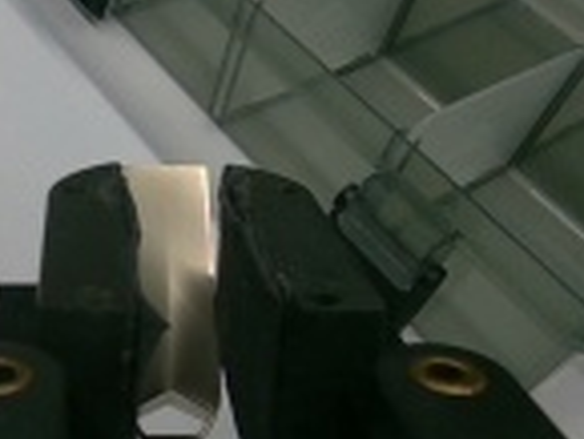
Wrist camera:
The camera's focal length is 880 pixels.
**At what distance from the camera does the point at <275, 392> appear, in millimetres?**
75 mm

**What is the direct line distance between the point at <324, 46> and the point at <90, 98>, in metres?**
0.063 m

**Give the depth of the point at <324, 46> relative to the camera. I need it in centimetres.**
23.6 cm

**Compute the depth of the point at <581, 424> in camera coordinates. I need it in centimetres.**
20.4 cm

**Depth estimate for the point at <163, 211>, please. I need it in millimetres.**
97 mm

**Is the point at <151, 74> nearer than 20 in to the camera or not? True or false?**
true

